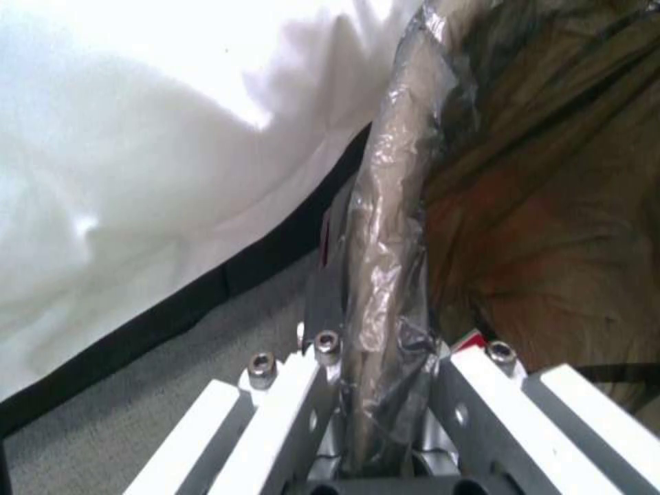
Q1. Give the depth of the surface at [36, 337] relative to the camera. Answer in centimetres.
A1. 15.0 cm.

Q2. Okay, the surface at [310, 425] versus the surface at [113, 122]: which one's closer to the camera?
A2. The surface at [310, 425].

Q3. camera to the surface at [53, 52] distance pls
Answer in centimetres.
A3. 11.1 cm.

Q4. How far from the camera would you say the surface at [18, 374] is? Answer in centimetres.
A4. 15.6 cm.

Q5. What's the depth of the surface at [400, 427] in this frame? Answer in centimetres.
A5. 9.3 cm.

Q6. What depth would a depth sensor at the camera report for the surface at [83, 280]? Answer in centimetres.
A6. 14.6 cm.

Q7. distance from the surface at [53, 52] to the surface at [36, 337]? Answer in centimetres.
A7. 9.6 cm.

